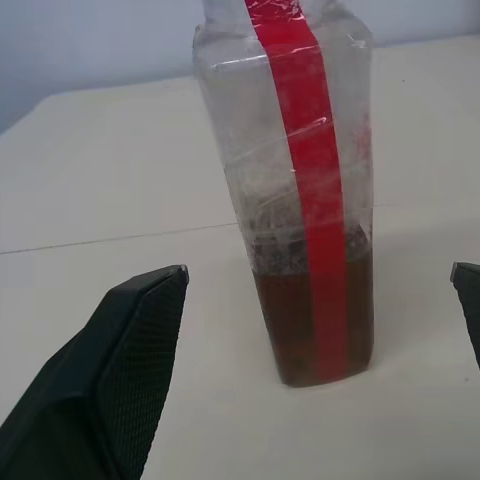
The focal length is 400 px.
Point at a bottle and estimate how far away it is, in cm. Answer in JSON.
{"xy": [282, 65], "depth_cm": 10.7}
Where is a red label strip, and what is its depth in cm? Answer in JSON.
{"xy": [291, 45], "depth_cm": 10.7}
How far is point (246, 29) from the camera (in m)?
0.11
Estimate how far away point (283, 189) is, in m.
0.13
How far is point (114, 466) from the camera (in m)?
0.06
